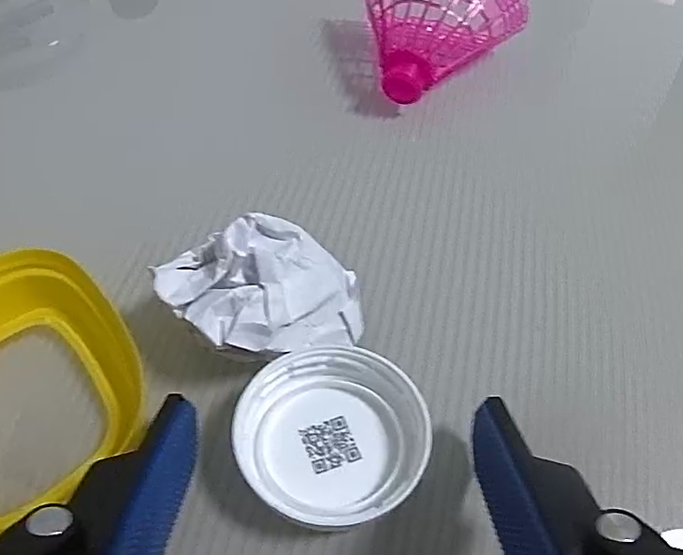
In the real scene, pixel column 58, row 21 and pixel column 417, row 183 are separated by 21.8 cm, point to point.
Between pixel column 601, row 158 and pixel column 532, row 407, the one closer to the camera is pixel column 532, row 407.
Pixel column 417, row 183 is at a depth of 17.9 cm.
